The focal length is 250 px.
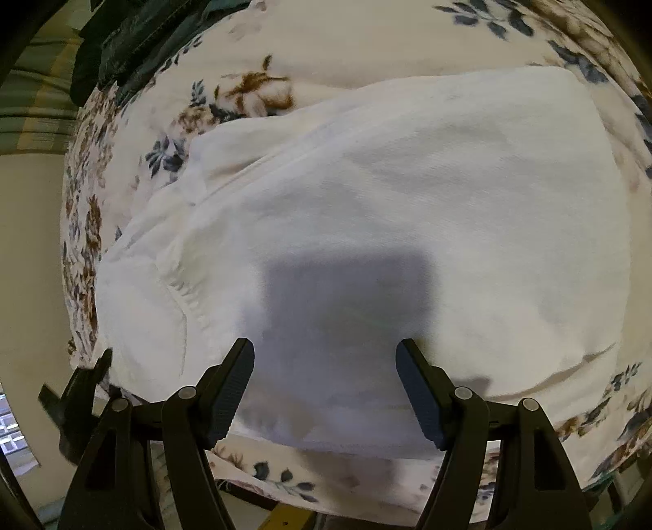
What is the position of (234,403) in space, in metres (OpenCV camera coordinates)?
(-0.036, 0.051, 0.087)

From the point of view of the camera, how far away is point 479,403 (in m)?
0.064

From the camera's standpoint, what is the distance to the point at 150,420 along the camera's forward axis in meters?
0.059

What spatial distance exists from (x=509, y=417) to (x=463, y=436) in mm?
26

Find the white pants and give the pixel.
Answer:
[387, 195]

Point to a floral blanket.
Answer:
(253, 94)

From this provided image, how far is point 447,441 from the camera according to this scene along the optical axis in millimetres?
58

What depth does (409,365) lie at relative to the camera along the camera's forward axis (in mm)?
95

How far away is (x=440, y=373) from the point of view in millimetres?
83

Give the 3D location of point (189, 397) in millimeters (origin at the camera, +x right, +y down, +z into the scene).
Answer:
(-46, 41, 69)

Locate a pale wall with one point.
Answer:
[29, 244]

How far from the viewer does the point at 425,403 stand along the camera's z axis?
76 millimetres

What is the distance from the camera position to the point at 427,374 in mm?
83

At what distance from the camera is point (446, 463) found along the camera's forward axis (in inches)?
1.80
